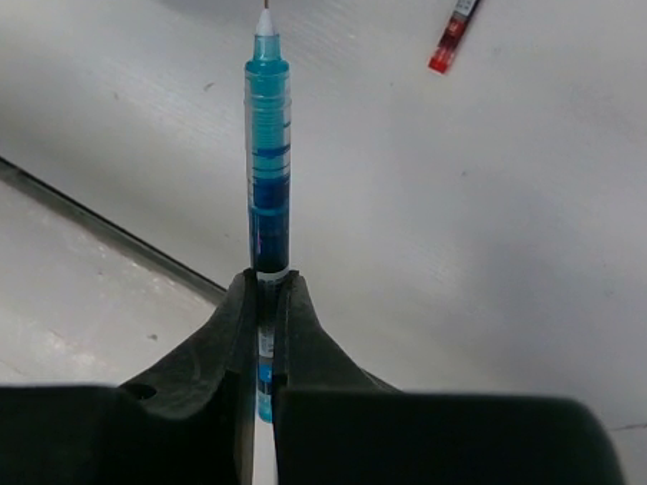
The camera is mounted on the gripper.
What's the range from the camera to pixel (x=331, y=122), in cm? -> 29.9cm
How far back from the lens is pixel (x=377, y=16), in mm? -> 274mm
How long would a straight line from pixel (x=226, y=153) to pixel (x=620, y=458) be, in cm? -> 29.1cm
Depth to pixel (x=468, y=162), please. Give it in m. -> 0.294m
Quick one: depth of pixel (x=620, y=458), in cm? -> 34.3cm
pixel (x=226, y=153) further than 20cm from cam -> Yes
